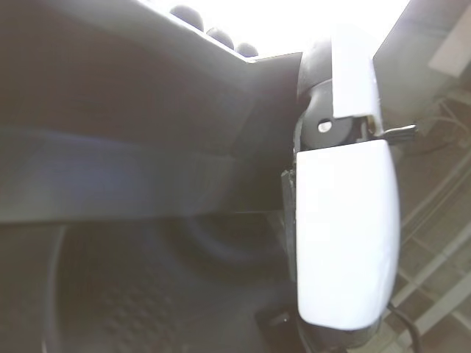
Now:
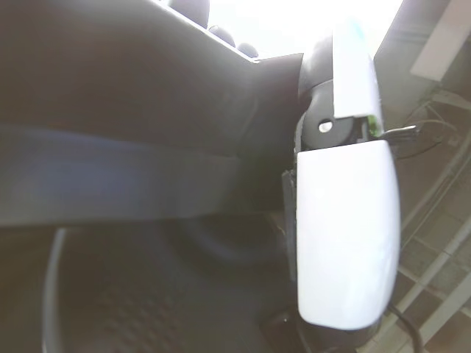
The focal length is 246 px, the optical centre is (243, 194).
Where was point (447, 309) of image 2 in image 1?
[438, 311]
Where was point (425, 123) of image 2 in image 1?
[437, 122]
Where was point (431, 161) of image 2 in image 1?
[438, 161]
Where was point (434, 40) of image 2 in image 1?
[456, 33]
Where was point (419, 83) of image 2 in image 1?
[435, 78]
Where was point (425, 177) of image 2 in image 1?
[431, 177]
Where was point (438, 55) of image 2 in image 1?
[459, 49]
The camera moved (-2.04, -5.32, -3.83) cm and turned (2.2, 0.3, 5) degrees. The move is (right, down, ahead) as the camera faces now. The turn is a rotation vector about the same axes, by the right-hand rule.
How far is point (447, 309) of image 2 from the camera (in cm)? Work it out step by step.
Same point in image 1: (438, 311)
Lens distortion: too large to triangulate
Depth by eye ≈ 165.1 cm
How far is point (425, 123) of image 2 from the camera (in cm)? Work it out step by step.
Same point in image 1: (437, 122)
Lens distortion: too large to triangulate
Depth by eye ≈ 187.5 cm
